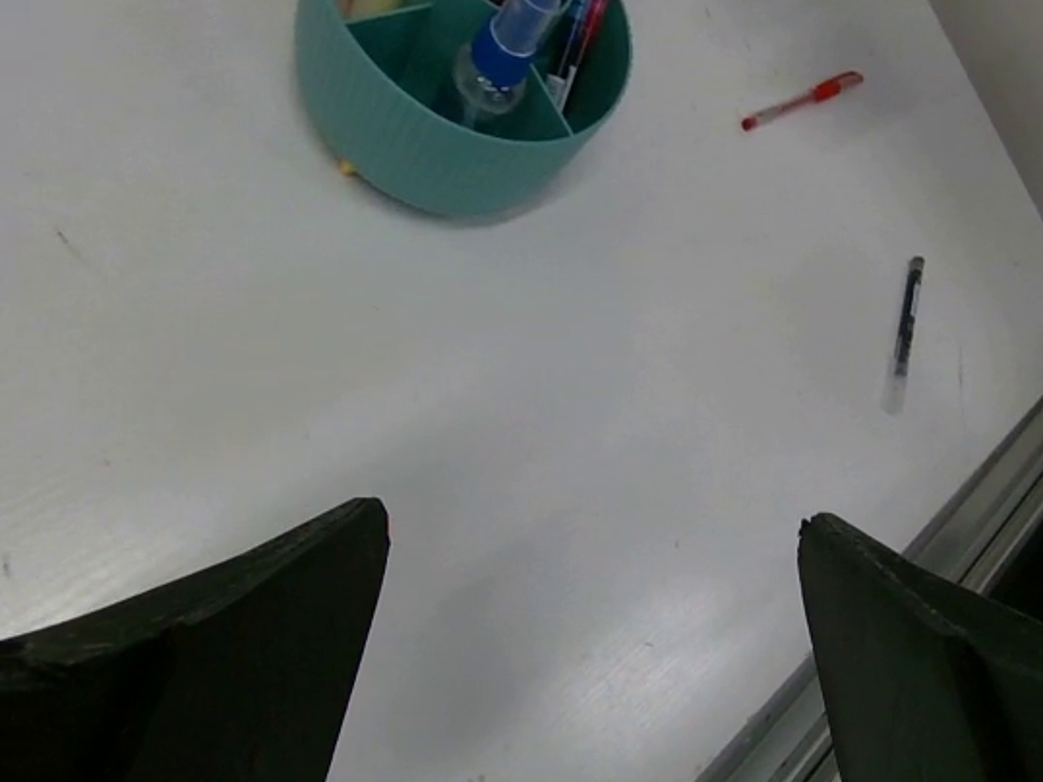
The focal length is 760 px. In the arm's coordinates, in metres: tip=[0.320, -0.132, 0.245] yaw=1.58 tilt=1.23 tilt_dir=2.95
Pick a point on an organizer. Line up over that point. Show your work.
Organizer: pixel (372, 74)
Going straight down, the gripper lands at: (354, 602)
Error right in the picture ≈ -0.034 m, ignoring height (the point only appears right of the landing spot because of the viewpoint)
Error up in the picture ≈ 0.201 m
Picture right, in the arm's axes = (cos(yaw), sin(yaw)) = (cos(1.58), sin(1.58)) = (-0.009, 1.000)
Picture up, in the arm's axes = (-sin(yaw), cos(yaw)) = (-1.000, -0.009)
Move = error right × picture right + error up × picture up = -0.034 × (-0.009, 1.000) + 0.201 × (-1.000, -0.009) = (-0.201, -0.036) m
Goal = tip + move = (0.320, -0.132) + (-0.201, -0.036) = (0.119, -0.168) m
Length of the move = √((-0.201)² + (-0.036)²) = 0.204 m
Lined up to begin with (within 0.02 m)? 0.204 ≥ 0.02, so no
